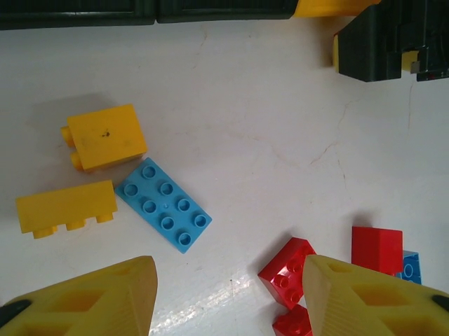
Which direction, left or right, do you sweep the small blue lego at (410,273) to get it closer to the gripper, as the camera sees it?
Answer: Left.
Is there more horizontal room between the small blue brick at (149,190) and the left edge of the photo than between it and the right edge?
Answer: No.
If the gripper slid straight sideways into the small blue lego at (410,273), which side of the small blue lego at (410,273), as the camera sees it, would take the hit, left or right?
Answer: Left.
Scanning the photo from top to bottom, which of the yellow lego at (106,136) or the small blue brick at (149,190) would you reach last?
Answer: The small blue brick.
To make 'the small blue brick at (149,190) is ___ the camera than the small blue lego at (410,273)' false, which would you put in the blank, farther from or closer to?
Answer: Farther from.
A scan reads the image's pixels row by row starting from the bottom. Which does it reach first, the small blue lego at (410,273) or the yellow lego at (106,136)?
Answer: The small blue lego.
